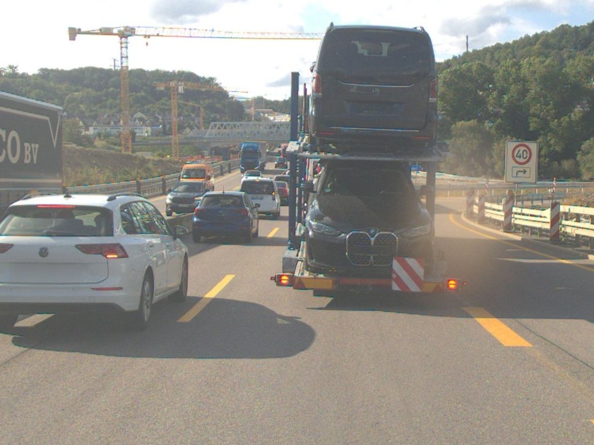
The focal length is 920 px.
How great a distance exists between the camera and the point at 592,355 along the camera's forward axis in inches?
349

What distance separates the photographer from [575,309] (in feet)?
40.8

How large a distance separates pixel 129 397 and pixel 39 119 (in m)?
24.2

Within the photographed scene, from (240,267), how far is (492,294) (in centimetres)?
616

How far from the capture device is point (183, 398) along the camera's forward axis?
698 cm

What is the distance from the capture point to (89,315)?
919cm

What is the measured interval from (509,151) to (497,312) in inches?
968

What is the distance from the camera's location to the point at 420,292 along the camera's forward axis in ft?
40.1

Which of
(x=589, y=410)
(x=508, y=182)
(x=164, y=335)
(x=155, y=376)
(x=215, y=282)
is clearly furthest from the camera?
(x=508, y=182)

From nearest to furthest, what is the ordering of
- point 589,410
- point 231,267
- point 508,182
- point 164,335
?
point 589,410
point 164,335
point 231,267
point 508,182

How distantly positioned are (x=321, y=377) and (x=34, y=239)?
328 centimetres

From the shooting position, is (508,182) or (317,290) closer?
(317,290)

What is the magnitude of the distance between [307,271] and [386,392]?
5.65 m

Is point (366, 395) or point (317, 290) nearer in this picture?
point (366, 395)

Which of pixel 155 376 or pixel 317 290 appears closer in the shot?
pixel 155 376

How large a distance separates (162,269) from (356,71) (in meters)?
3.88

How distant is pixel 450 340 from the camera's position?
32.3ft

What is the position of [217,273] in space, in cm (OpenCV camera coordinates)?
(-150, 92, 1749)

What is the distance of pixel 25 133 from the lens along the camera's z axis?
28.3 m

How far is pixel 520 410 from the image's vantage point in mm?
6635

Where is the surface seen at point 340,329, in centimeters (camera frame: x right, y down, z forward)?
(50, 116, 1051)

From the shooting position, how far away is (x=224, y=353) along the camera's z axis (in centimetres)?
907

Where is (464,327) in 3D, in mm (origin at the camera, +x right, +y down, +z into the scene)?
(1971, 1186, 10713)
